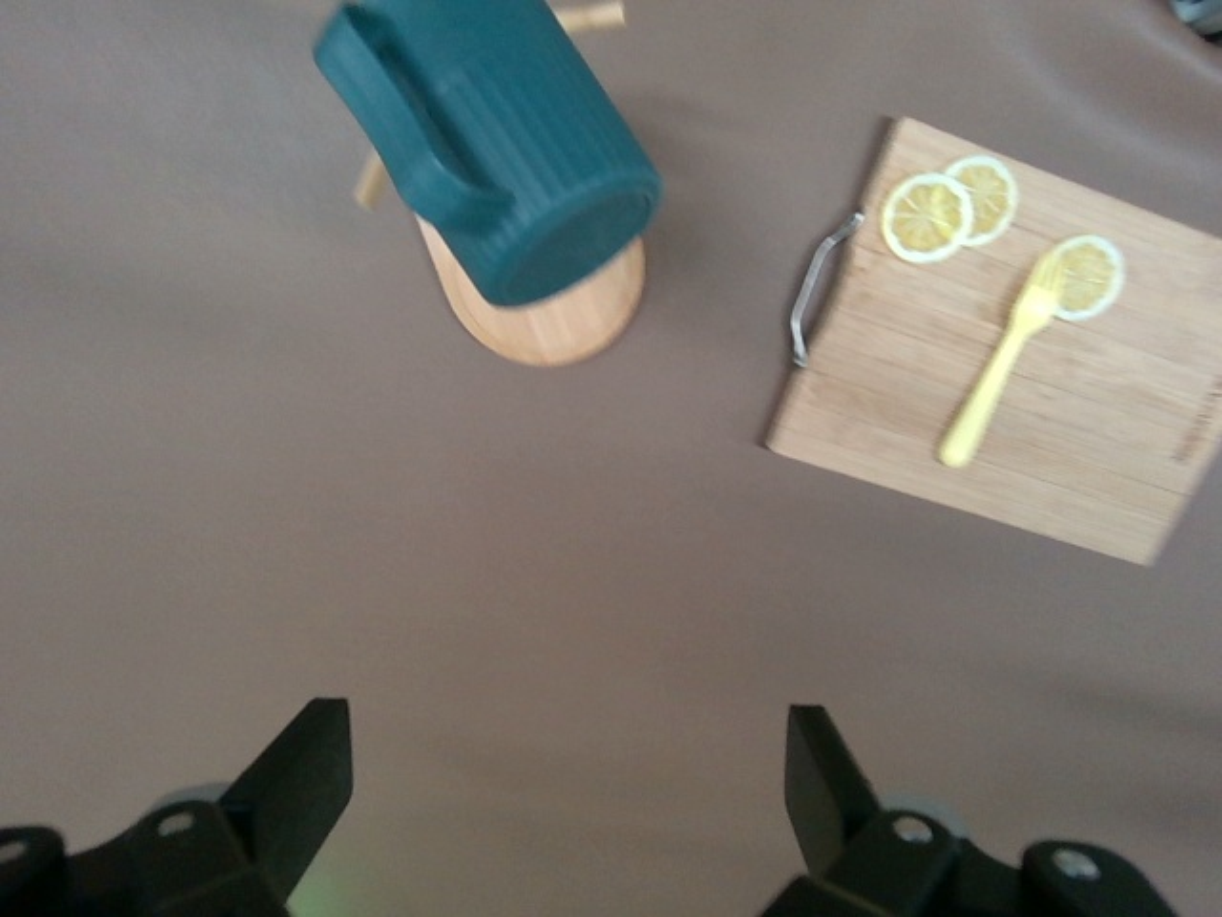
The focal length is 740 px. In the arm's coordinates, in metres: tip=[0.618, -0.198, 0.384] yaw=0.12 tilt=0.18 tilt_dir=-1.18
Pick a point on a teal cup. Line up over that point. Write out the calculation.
Teal cup: pixel (493, 128)
Where the gripper would land: (575, 413)
Gap right in the picture ≈ -0.019 m
Gap up in the picture ≈ 0.144 m
Picture right, in the arm's axes = (cos(yaw), sin(yaw)) = (cos(0.12), sin(0.12)) = (0.993, 0.120)
Picture up, in the arm's axes = (-sin(yaw), cos(yaw)) = (-0.120, 0.993)
Move = gap right * picture right + gap up * picture up = -0.019 * (0.993, 0.120) + 0.144 * (-0.120, 0.993) = (-0.036, 0.141) m
New position = tip + move = (0.618, -0.198) + (-0.036, 0.141) = (0.582, -0.057) m
Distance to move = sqrt((-0.036)^2 + 0.141^2) = 0.146 m
Lined up to begin with (within 0.02 m)? 0.146 >= 0.02, so no
